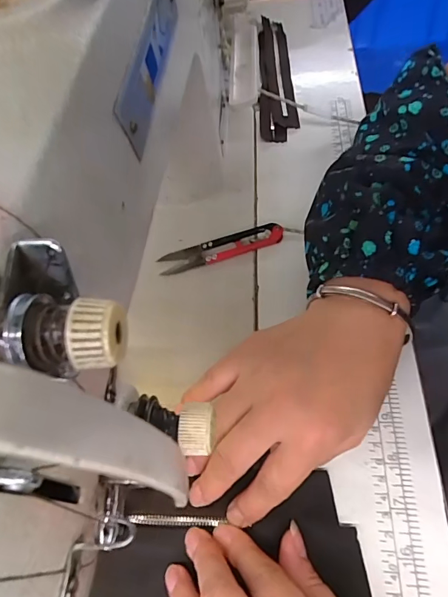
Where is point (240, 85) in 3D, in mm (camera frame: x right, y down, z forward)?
(14, -179, 351)

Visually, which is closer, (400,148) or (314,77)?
(400,148)

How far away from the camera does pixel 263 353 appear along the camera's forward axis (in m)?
0.234

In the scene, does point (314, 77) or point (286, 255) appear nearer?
point (286, 255)

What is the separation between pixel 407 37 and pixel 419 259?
2.509 feet

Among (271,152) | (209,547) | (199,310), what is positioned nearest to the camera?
(209,547)

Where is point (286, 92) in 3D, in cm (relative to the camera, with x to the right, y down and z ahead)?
(6.9, -22.5, 45.5)

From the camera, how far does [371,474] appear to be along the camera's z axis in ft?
0.859

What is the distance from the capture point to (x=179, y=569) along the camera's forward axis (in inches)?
9.42

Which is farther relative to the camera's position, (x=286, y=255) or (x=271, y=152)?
(x=271, y=152)

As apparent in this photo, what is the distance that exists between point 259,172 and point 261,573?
31.8cm

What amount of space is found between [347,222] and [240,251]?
100 millimetres

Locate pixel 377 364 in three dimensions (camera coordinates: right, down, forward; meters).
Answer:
(0.084, 0.036, 0.228)

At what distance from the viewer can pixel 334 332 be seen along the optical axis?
23.4 centimetres

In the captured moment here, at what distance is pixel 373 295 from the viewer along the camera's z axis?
0.241 m

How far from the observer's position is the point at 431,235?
0.837ft

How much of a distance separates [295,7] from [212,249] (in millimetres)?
380

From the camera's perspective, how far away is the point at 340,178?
28.8 cm

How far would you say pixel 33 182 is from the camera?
0.349 ft

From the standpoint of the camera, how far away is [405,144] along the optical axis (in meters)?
0.287

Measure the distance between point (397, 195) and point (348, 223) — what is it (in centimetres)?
3.3

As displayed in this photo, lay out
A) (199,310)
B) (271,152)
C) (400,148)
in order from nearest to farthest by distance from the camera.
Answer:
(400,148) < (199,310) < (271,152)

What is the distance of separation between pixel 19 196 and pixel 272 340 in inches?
6.52
